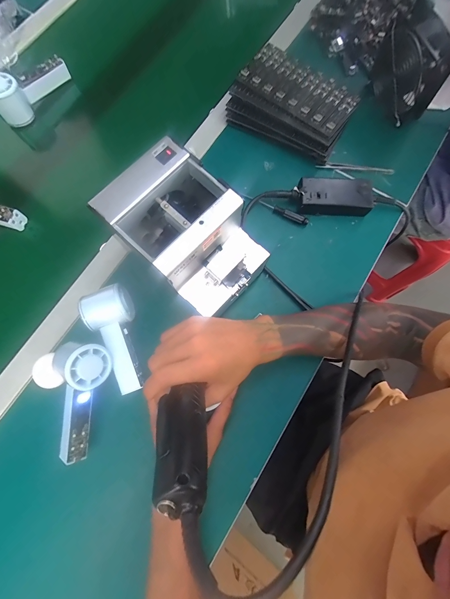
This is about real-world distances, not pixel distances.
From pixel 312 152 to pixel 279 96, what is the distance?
0.105 meters

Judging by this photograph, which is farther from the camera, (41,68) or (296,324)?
(41,68)

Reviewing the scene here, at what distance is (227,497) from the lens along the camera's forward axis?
13.45 inches

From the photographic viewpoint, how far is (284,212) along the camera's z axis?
43.5 cm

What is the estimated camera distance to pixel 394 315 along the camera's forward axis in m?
0.351

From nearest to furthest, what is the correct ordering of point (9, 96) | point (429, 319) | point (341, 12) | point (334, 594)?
point (334, 594) → point (429, 319) → point (9, 96) → point (341, 12)

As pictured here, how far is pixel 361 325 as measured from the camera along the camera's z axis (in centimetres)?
34.0

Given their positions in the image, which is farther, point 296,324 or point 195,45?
point 195,45

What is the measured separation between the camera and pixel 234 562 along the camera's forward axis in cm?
79.3

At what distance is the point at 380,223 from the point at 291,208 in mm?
153

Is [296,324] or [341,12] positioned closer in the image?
[296,324]

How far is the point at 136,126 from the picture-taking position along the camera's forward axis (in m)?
0.899

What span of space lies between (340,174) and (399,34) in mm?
200

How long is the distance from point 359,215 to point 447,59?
22.5cm

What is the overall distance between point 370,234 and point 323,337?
232 millimetres

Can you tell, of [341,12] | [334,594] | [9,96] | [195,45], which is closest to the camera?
[334,594]

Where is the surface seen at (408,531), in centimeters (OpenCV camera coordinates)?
(16.3, 20.6, 23.3)

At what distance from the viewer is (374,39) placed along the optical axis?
1.616 feet

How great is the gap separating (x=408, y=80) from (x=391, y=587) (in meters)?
0.629

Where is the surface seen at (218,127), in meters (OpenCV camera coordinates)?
(-0.012, -0.318, 0.486)

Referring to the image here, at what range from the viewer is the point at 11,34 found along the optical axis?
0.516 metres

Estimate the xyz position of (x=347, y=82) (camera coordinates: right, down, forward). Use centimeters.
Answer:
(24.2, -43.0, 51.9)

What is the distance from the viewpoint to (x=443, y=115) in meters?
0.455
